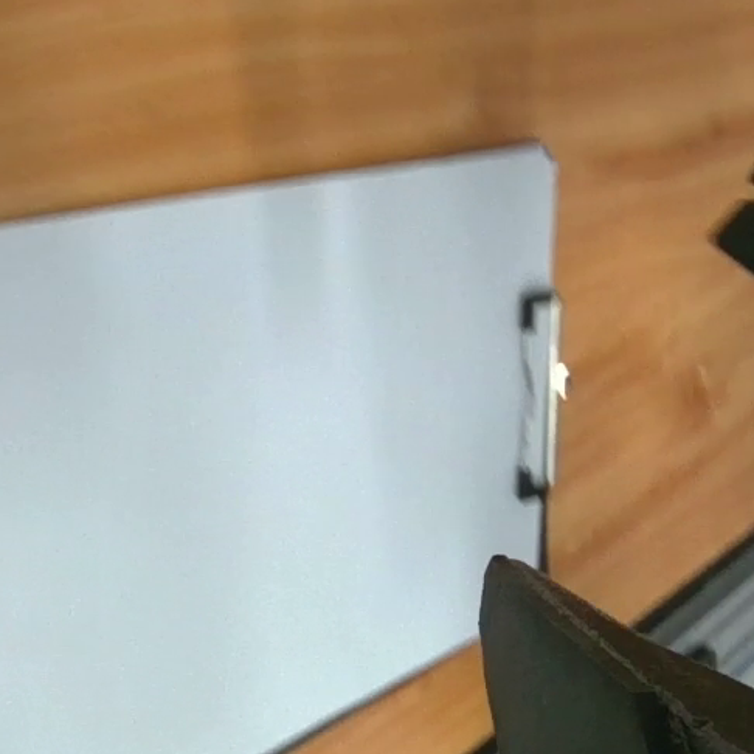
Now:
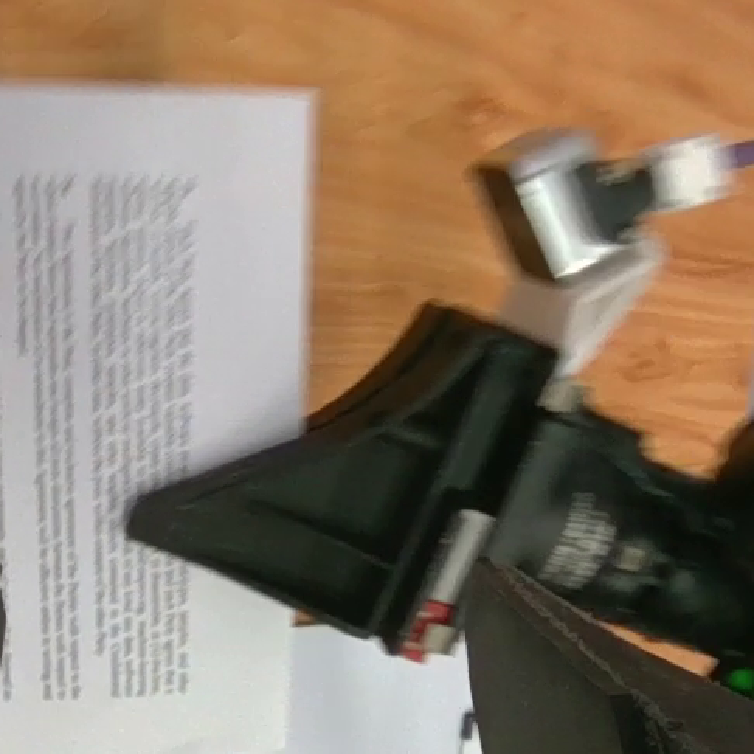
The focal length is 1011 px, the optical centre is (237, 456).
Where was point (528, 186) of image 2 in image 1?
out of view
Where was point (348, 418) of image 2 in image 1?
moved
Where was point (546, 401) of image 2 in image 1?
out of view
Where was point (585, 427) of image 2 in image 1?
moved
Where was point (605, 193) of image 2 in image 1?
out of view
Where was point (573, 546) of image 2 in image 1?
out of view
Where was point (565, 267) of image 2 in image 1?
out of view
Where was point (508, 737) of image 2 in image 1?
on the gripper
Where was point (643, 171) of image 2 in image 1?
out of view
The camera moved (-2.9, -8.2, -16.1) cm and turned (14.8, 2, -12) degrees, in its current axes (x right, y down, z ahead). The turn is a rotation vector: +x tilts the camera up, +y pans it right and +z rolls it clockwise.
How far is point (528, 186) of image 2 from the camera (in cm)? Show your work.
Same point in image 1: out of view, so can't triangulate
Estimated depth ≈ 28.4 cm
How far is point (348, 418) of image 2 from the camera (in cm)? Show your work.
Same point in image 1: it moved, so can't triangulate
Estimated depth ≈ 30.7 cm
